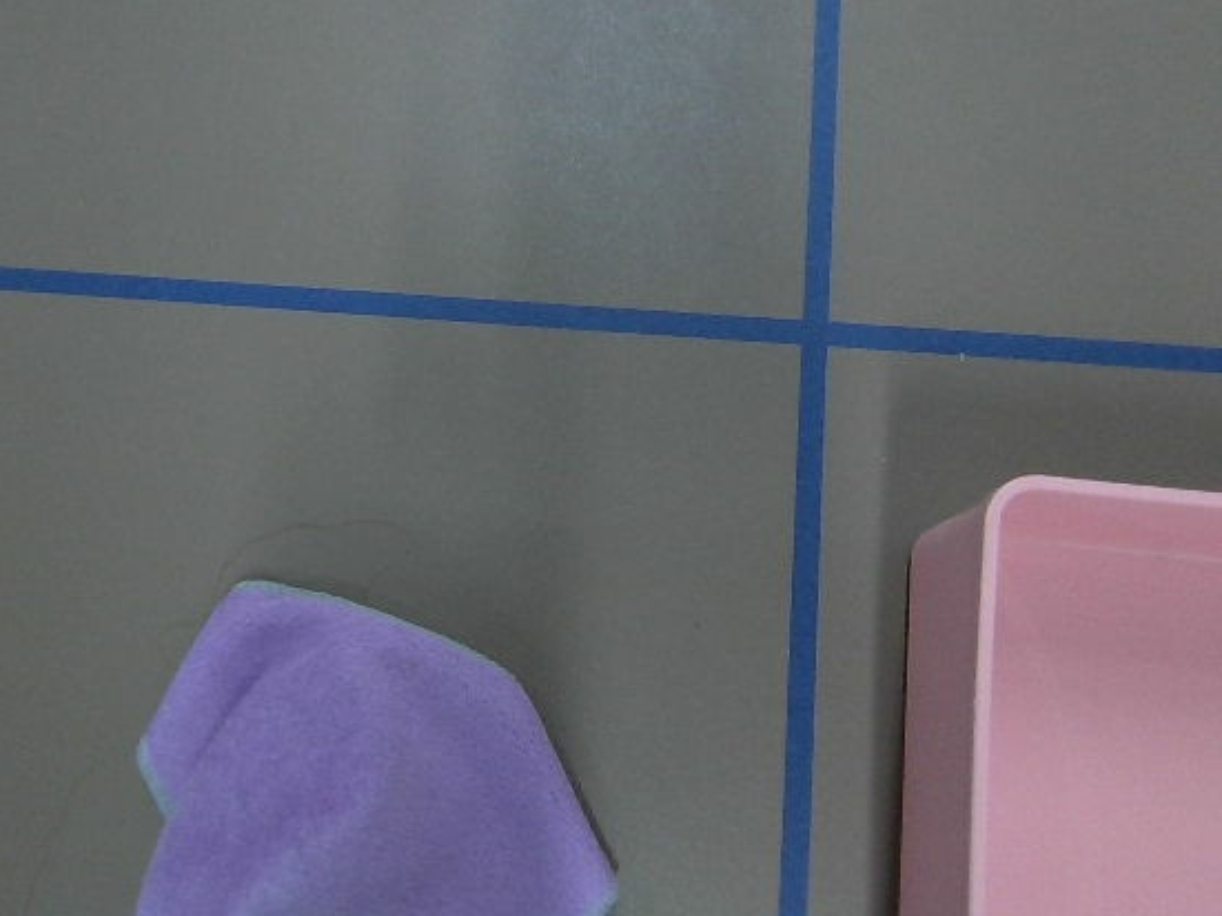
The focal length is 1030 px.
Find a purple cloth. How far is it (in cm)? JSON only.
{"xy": [342, 761], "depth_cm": 34.2}
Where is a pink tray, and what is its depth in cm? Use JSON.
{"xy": [1061, 795], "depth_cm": 36.4}
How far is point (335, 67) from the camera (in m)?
0.44
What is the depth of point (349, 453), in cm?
41.0
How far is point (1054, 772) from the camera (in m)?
0.37
